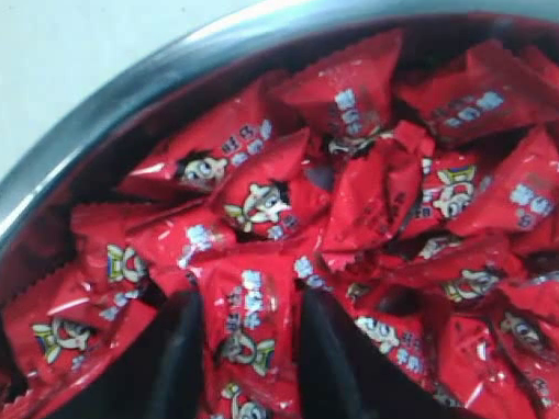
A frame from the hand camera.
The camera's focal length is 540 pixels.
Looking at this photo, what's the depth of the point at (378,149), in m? 0.12 m.
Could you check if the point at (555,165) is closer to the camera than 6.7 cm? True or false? False.
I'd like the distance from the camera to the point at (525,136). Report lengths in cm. 13 cm.
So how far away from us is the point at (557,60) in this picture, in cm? 12 cm.
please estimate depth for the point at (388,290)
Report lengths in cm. 13 cm.
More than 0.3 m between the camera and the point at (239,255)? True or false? False.
